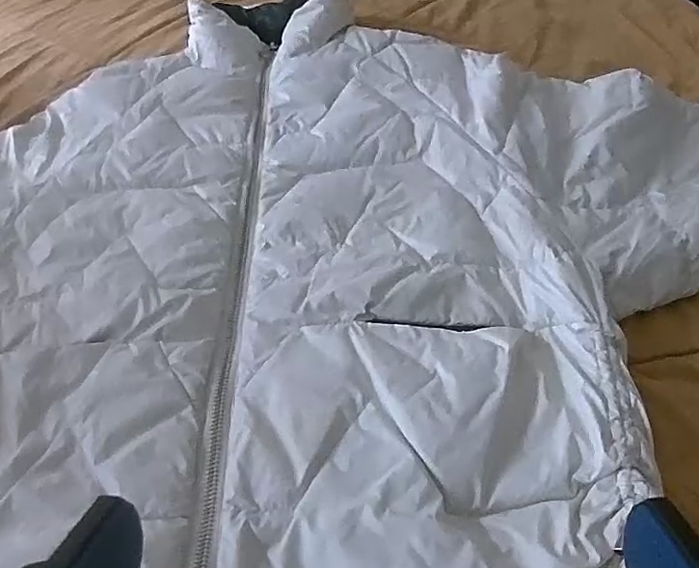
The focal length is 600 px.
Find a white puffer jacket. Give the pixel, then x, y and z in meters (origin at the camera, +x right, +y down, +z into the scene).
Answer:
(232, 296), at (-0.083, 0.008, 0.416)

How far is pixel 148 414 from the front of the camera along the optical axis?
342 mm

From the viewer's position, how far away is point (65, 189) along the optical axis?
0.493 meters

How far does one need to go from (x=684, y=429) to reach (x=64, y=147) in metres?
0.597

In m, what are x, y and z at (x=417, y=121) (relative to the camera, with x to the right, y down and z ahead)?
(0.060, -0.147, 0.518)

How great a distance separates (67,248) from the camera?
1.461ft

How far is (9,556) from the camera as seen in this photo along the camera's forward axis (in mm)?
264

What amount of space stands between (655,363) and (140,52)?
69.3 cm

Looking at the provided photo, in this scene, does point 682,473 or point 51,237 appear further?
point 51,237

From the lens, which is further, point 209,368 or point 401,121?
point 401,121

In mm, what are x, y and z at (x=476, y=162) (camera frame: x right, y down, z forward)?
(104, -101, 475)

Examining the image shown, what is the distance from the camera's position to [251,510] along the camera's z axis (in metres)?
0.297

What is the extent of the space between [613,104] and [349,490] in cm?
41.9

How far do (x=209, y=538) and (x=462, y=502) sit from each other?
0.135 metres

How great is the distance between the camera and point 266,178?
0.502 meters

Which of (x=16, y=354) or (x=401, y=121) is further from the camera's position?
(x=401, y=121)

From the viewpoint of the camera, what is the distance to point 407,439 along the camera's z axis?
311 mm

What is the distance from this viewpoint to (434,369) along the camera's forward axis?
1.118 ft
